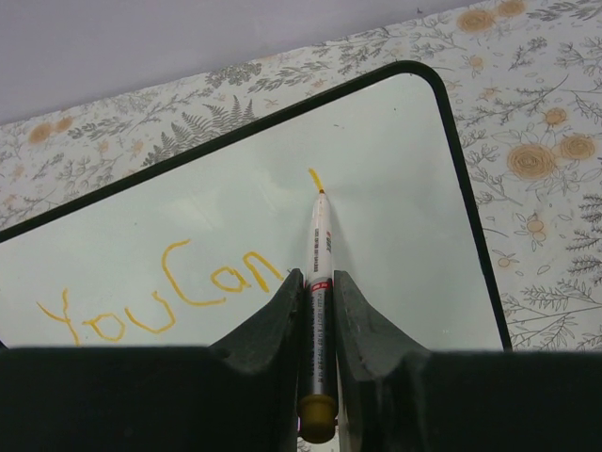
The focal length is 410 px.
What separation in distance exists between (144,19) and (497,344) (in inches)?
20.40

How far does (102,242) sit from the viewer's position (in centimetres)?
22.9

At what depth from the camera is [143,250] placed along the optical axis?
0.23 meters

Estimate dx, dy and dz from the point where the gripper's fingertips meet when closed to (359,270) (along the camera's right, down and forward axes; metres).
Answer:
(0.026, 0.005, 0.081)

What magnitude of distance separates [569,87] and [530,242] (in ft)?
0.57

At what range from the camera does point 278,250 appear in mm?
227

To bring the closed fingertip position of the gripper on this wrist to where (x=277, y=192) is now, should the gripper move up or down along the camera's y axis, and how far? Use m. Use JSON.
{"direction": "up", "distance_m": 0.037}

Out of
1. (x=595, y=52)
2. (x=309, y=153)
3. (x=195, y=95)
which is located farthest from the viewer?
(x=195, y=95)

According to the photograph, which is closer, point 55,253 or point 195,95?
point 55,253

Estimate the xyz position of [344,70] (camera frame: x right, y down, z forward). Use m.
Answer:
(0.052, -0.185, 0.482)

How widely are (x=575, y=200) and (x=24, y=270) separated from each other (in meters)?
0.40

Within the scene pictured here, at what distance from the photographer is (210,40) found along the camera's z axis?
527 millimetres

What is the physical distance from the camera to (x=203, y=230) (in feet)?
0.73

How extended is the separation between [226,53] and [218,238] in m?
0.40

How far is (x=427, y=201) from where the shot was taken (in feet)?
0.69

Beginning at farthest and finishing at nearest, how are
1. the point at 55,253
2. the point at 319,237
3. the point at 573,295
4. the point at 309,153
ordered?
1. the point at 573,295
2. the point at 55,253
3. the point at 309,153
4. the point at 319,237

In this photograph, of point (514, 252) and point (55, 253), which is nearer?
point (55, 253)

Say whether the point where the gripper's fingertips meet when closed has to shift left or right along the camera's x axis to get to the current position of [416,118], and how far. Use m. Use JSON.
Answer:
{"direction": "right", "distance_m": 0.048}

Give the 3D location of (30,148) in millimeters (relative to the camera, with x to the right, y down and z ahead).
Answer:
(-390, -112, 605)

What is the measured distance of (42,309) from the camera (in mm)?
249

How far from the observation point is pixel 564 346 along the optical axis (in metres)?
0.28

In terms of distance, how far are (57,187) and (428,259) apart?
0.51 m

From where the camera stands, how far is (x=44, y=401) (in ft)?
0.11

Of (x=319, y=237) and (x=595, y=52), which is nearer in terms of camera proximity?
(x=319, y=237)

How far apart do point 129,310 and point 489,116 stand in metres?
0.36

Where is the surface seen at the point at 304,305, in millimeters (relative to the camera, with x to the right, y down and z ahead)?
(1, 24, 125)

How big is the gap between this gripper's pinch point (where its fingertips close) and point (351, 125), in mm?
86
